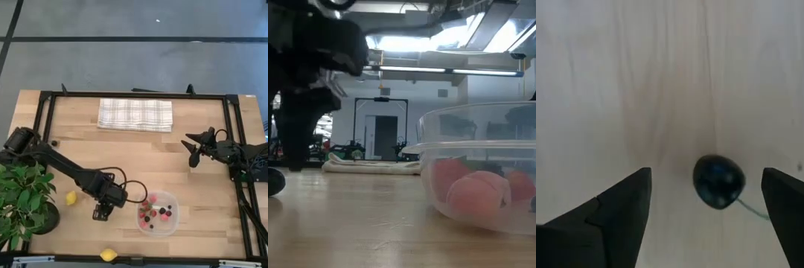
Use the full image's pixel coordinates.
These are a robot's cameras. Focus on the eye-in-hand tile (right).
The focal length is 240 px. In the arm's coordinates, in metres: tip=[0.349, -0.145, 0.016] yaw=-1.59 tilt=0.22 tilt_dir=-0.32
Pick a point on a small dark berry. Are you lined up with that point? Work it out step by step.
Small dark berry: at (719, 181)
Going straight down, the gripper lands at: (701, 178)
Offset right in the image ≈ 0.008 m
Offset up in the image ≈ -0.001 m
Image right, in the arm's axes = (cos(yaw), sin(yaw)) = (cos(-1.59), sin(-1.59)) = (-0.019, -1.000)
Image up, in the arm's axes = (-sin(yaw), cos(yaw)) = (1.000, -0.019)
Move = offset right × image right + offset up × image up = 0.008 × (-0.019, -1.000) + (-0.001) × (1.000, -0.019) = (-0.001, -0.008) m
New position = tip + move = (0.349, -0.145) + (-0.001, -0.008) = (0.348, -0.153) m
Distance to move = √((-0.001)² + (-0.008)²) = 0.008 m
Lined up (within 0.02 m)? 0.008 < 0.02, so yes
